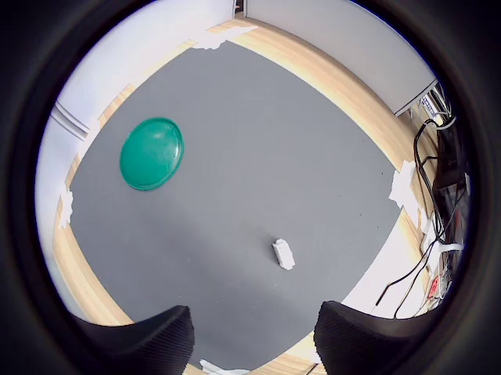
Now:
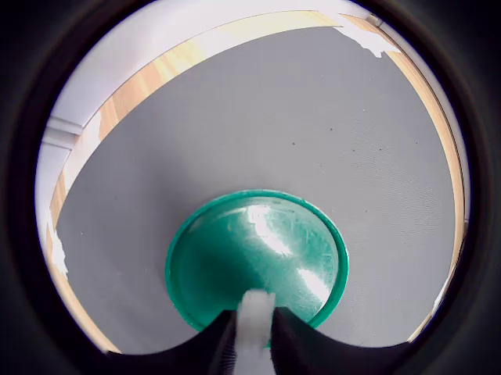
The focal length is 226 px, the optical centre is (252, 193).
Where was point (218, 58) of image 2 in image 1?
[139, 87]
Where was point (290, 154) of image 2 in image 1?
[158, 107]
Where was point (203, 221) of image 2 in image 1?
[132, 135]
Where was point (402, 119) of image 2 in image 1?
[220, 70]
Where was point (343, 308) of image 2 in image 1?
[191, 158]
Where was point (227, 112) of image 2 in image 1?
[140, 103]
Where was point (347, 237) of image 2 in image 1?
[181, 124]
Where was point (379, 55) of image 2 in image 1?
[218, 46]
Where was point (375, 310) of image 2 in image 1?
[221, 162]
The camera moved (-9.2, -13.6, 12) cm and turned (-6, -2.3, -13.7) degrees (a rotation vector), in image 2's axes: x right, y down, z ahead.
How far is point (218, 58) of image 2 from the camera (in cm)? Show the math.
Match in image 1: (139, 87)
Lens distortion: too large to triangulate
Estimated depth ≈ 9.9 cm
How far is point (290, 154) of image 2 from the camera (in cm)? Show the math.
Match in image 1: (158, 107)
Lens distortion: too large to triangulate
Estimated depth ≈ 9.7 cm
